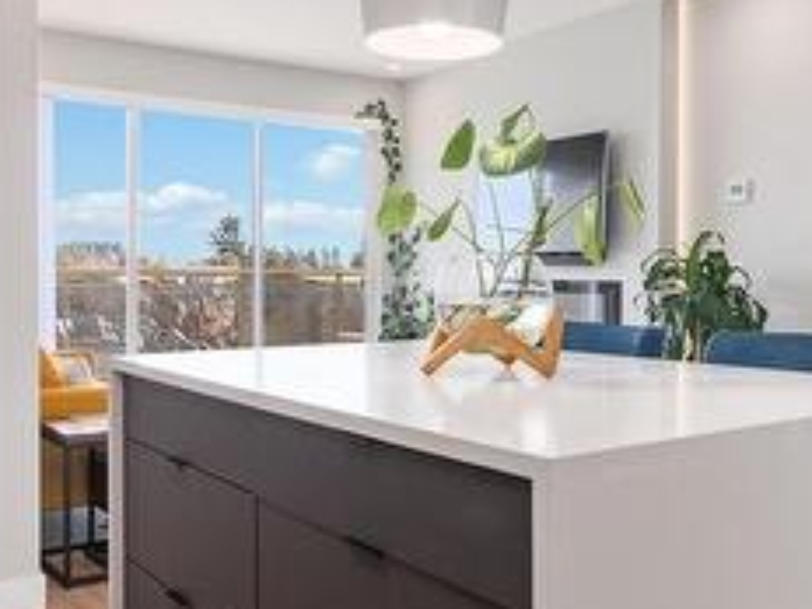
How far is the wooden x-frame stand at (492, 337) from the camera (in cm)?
182.3
